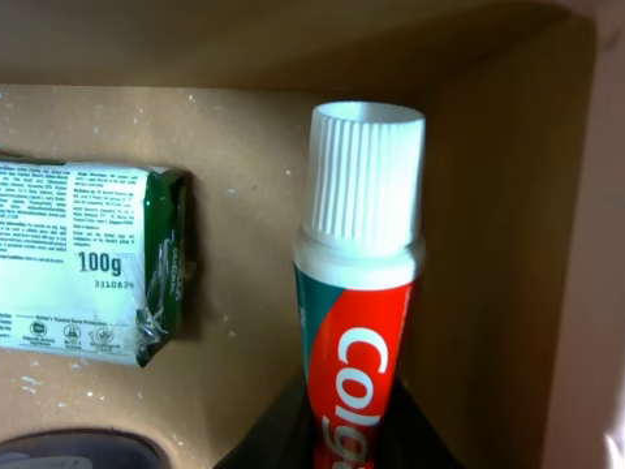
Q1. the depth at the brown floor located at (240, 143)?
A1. Roughly 14 centimeters from the viewpoint.

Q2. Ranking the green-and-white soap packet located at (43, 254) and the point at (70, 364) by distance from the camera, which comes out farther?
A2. It's the point at (70, 364).

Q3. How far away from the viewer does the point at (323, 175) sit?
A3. Roughly 6 centimeters.

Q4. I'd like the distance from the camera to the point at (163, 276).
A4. About 11 centimeters from the camera.

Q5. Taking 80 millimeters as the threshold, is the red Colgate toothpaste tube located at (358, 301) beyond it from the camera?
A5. no

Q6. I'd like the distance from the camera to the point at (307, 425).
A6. It's about 7 centimeters away.

